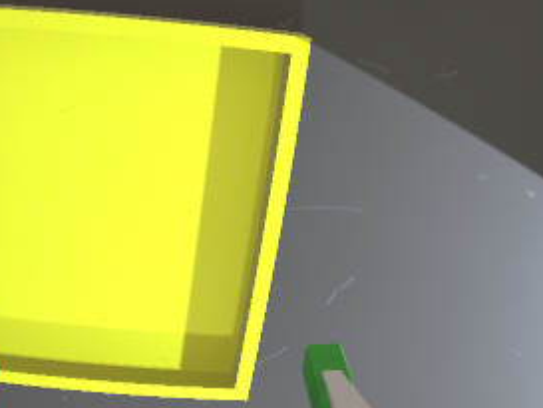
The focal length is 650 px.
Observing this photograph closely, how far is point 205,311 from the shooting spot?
1.090 ft

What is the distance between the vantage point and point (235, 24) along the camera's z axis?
283 mm

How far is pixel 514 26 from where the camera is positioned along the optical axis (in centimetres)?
30.7

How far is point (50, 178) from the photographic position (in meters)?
0.291

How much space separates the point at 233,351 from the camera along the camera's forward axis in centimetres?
34.5

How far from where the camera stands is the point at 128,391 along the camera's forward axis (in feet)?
1.073

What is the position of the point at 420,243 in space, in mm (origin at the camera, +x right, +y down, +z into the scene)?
(80, 22, 343)

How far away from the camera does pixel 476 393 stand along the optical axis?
39.5cm

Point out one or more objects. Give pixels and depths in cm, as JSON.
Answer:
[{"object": "tray", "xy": [104, 194], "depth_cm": 29.9}]

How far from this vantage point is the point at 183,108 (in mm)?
290
